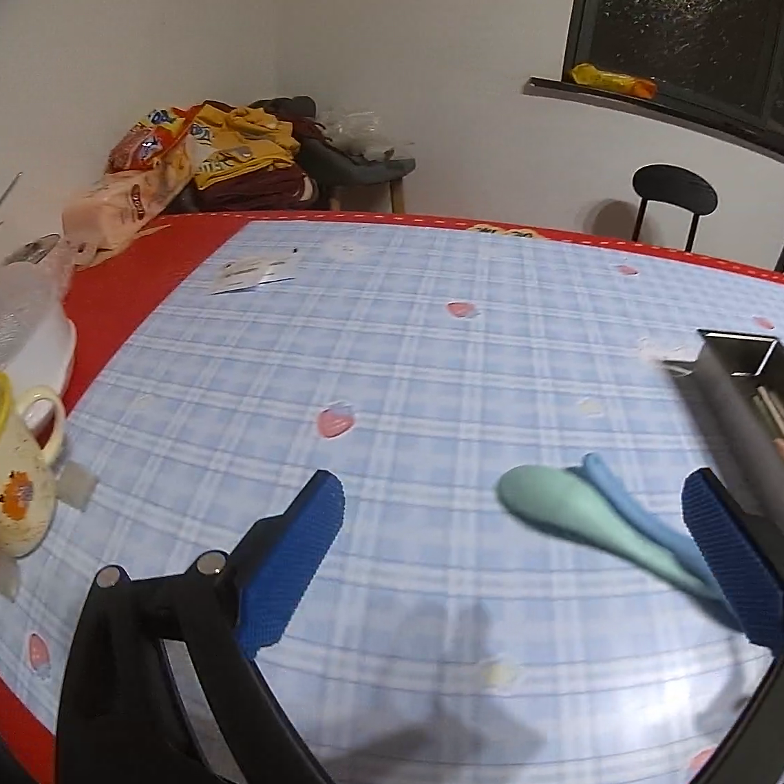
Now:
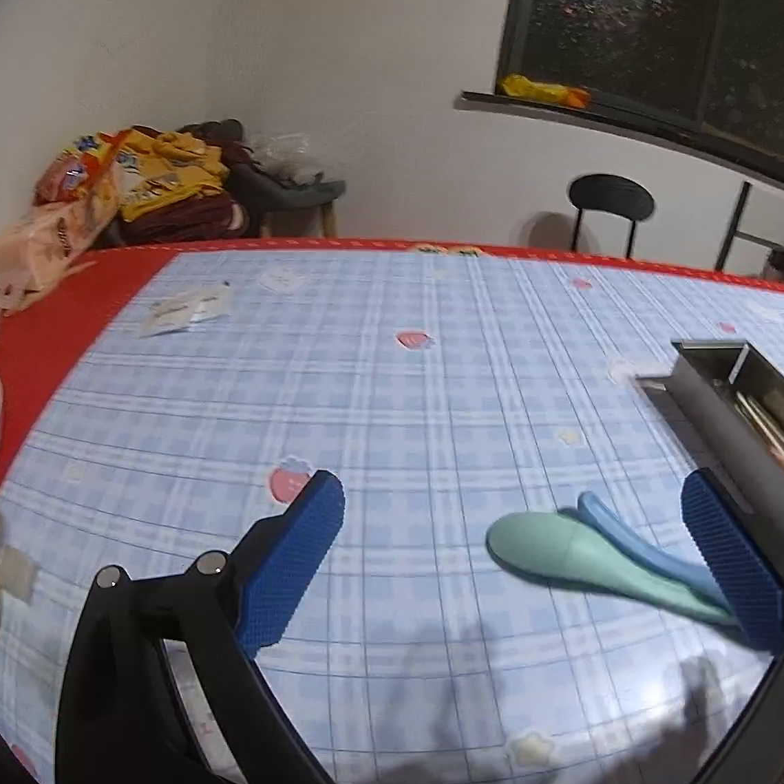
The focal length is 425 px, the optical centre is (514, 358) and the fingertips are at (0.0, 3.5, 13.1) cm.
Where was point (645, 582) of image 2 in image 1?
[634, 543]
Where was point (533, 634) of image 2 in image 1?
[523, 571]
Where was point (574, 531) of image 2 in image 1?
[576, 488]
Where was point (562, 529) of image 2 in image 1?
[566, 485]
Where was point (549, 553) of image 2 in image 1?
[550, 504]
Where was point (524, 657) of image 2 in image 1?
[510, 590]
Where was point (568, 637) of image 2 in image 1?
[554, 579]
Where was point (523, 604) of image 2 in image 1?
[519, 543]
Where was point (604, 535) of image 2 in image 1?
[603, 494]
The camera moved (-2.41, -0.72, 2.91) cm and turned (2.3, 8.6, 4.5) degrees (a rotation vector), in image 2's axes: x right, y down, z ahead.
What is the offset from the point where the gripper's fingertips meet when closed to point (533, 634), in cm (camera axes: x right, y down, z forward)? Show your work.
Same point in image 1: (523, 571)
Lens distortion: large, but it mostly cancels out here
With the camera's turn undone = (523, 571) rotated by (-2.3, -8.6, -4.5) degrees = (476, 595)
Parallax in x = 476 - 533 = -57 px
Pixels from centre = 476 - 514 = -38 px
Depth = (focal length * move right - pixels from centre * move ahead) / parallax = (425 * (-2.41) - (-38) * 2.91) / (-57) = (-1024.25 - (-110.58)) / (-57) = -913.67 / (-57) = 16.0 cm
Right of the camera ~ 0.9 cm
Down from the camera ~ 12.4 cm
From the fingertips = (right, down, depth) - fingertips = (0.9, 12.4, 16.0) - (0.0, 3.5, 13.1) = (0.9, 8.9, 2.9) cm
If I closed now, would that point be between the fingertips? no
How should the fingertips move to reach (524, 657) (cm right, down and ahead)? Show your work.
Same point in image 1: (510, 590)
Lens distortion: large, but it mostly cancels out here
With the camera's turn undone = (510, 590) rotated by (-2.3, -8.6, -4.5) degrees = (464, 617)
Parallax in x = 464 - 524 = -60 px
Pixels from centre = 464 - 514 = -50 px
Depth = (focal length * move right - pixels from centre * move ahead) / parallax = (425 * (-2.41) - (-50) * 2.91) / (-60) = (-1024.25 - (-145.5)) / (-60) = -878.75 / (-60) = 14.6 cm
Right of the camera ~ 0.4 cm
Down from the camera ~ 12.6 cm
From the fingertips = (right, down, depth) - fingertips = (0.4, 12.6, 14.6) - (0.0, 3.5, 13.1) = (0.4, 9.1, 1.5) cm
If I closed now, would that point be between the fingertips? no
